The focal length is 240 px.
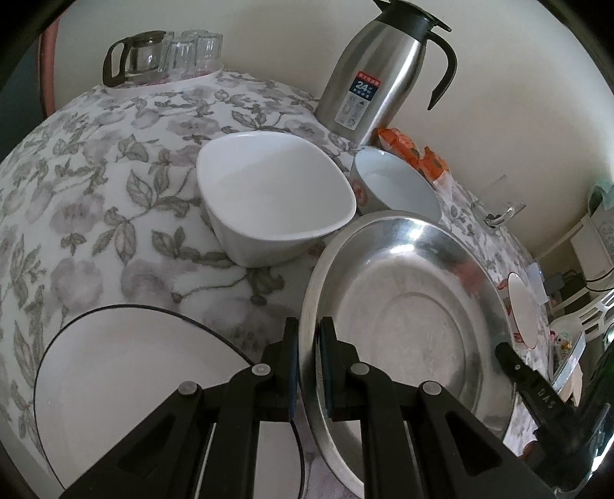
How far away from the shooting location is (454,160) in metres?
0.446

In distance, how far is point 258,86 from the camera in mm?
361

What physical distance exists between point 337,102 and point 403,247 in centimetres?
26.3

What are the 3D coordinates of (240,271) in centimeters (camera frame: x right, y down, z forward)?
(-5.1, 0.6, 17.6)

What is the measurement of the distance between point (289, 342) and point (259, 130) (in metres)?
0.288

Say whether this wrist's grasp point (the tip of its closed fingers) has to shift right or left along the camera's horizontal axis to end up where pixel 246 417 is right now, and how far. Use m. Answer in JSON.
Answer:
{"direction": "left", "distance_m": 0.017}

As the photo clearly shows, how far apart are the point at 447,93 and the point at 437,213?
0.358 metres

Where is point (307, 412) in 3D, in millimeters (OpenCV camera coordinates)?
(1, 68, 92)

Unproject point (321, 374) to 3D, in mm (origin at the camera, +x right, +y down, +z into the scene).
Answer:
(7, 52, 102)

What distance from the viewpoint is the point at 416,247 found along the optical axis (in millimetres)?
195

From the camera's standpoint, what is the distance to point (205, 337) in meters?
0.122

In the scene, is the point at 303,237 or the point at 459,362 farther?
the point at 459,362

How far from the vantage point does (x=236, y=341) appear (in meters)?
0.150

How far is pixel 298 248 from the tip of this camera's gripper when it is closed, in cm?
5.2

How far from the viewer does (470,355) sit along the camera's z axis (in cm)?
18.3

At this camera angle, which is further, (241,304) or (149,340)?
(241,304)

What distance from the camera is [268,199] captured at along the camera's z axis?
21.9cm

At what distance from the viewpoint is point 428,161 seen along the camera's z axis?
33.7 cm

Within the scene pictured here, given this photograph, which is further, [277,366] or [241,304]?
[241,304]

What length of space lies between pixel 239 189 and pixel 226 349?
0.467 ft

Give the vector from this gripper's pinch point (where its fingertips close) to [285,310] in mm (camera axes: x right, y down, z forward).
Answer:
(-15, 0, 43)

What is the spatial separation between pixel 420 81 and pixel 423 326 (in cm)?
48.3

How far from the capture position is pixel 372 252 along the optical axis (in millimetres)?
178

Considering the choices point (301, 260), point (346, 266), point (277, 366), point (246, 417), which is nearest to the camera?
point (246, 417)

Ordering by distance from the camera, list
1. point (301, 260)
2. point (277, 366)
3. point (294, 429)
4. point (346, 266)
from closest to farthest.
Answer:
point (277, 366), point (294, 429), point (346, 266), point (301, 260)

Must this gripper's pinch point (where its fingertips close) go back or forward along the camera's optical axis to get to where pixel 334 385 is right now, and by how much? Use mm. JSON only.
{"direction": "back", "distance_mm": 57}

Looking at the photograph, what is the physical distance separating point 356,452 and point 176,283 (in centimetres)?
17.0
